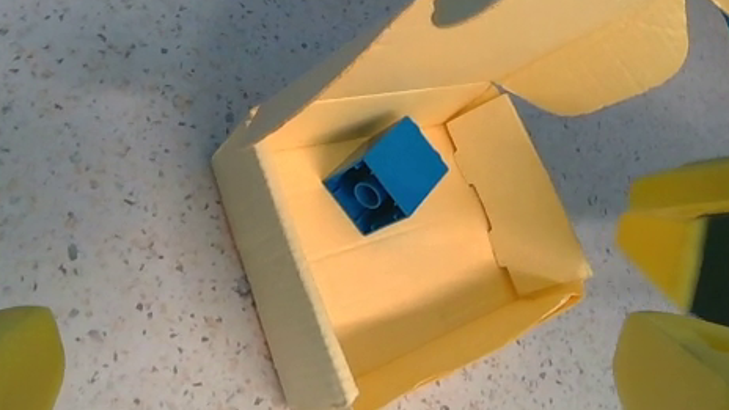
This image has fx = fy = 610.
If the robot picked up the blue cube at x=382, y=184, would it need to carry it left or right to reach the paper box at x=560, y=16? right
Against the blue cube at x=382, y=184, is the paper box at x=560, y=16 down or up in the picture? up
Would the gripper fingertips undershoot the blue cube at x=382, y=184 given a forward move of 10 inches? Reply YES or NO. NO
